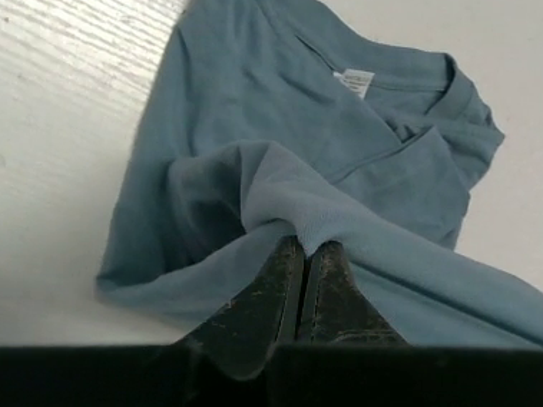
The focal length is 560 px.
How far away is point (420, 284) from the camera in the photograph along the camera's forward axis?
16.5 cm

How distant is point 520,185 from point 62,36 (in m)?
0.360

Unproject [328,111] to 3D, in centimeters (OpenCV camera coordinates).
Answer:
(3.6, -5.7, 34.6)

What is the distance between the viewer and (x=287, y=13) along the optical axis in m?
0.335

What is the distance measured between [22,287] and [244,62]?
6.63 inches

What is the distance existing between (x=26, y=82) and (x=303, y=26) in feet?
0.511

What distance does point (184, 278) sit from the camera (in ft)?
0.903

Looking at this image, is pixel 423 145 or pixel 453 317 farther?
pixel 423 145

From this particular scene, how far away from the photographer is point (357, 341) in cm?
8.0

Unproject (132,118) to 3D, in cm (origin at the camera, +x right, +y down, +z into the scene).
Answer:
(-7.5, -4.7, 31.5)

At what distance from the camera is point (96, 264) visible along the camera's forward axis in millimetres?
318

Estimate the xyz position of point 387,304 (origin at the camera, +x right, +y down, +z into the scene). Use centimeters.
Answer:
(3.5, 3.0, 16.5)

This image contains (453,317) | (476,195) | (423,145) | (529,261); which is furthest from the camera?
(529,261)

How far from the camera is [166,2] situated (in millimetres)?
314

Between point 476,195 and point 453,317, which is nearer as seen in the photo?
point 453,317

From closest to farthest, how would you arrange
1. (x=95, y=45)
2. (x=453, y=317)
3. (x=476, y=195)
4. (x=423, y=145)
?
(x=453, y=317) → (x=95, y=45) → (x=423, y=145) → (x=476, y=195)

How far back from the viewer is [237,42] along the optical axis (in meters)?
0.322

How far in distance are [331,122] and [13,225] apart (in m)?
0.185

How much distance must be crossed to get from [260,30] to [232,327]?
0.260m

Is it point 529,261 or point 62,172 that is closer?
point 62,172

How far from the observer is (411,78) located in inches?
15.04

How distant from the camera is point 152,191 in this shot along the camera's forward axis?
1.043ft

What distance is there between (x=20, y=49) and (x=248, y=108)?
12.0cm
